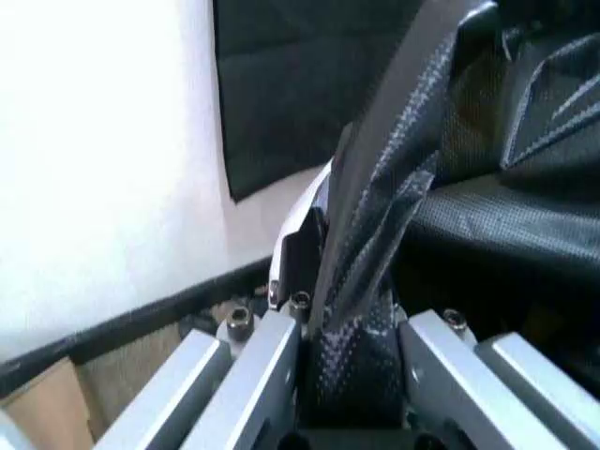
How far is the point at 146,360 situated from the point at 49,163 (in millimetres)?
259

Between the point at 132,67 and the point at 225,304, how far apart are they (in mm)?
317

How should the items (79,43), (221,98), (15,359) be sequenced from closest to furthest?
(79,43), (221,98), (15,359)

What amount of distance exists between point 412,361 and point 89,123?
11.12 inches

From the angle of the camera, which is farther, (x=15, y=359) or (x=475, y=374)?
(x=15, y=359)

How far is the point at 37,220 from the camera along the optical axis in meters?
0.28

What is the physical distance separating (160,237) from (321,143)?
8.22 inches

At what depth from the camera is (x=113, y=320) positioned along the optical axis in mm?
407

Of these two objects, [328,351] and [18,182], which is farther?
[18,182]

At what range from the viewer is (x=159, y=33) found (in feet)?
0.79

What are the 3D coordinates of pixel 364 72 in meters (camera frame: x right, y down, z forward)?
(0.073, -0.127, 0.332)

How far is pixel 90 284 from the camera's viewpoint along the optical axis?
350 mm

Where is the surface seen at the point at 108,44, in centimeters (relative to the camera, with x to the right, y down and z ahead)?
(-14.4, -10.5, 22.9)

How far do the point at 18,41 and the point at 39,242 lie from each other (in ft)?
0.48

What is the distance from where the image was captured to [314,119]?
1.091ft

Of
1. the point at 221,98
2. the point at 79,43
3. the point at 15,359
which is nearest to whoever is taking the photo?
the point at 79,43

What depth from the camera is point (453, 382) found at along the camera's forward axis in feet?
0.22

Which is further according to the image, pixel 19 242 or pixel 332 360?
pixel 19 242

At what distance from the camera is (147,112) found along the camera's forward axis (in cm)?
27.0

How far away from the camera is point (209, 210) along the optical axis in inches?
14.89

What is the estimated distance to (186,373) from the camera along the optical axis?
70 mm

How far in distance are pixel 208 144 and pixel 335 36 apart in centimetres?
15.2

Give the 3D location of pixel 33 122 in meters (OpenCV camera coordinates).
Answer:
(-0.205, -0.061, 0.232)
